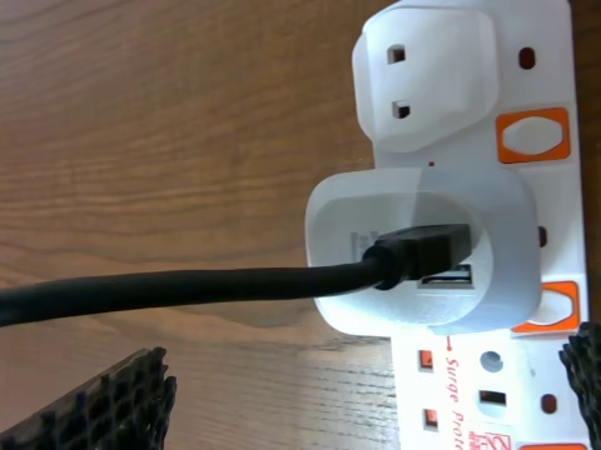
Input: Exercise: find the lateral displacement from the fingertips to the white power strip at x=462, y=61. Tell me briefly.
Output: 34 millimetres right, more or less.
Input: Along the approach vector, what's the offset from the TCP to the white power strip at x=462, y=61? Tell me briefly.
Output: That'd be 64 millimetres.
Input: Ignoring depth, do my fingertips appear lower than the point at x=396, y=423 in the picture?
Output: No.
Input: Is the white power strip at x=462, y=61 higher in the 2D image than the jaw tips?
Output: Yes.
